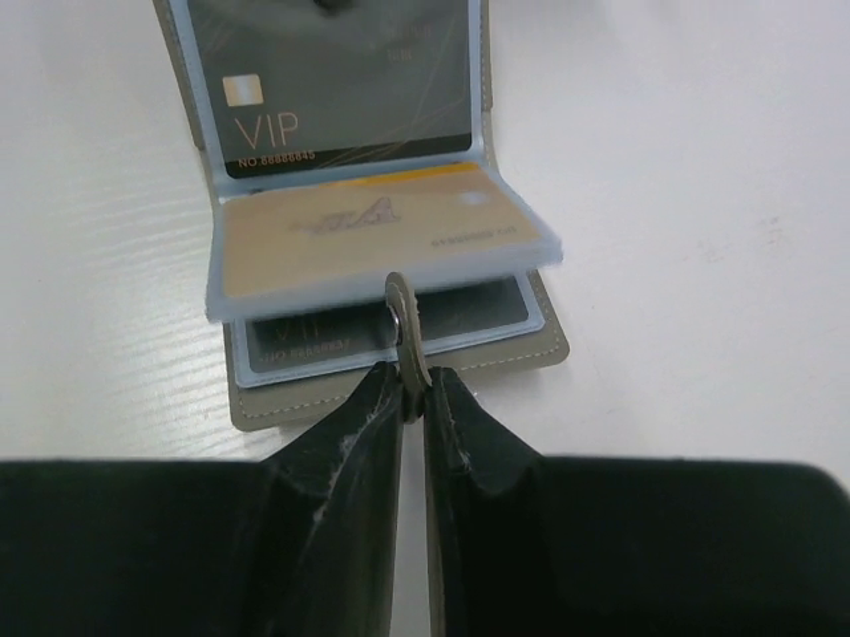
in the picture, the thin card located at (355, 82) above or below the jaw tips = above
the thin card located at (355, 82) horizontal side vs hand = left
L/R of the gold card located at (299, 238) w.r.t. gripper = left
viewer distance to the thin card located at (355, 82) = 170 millimeters
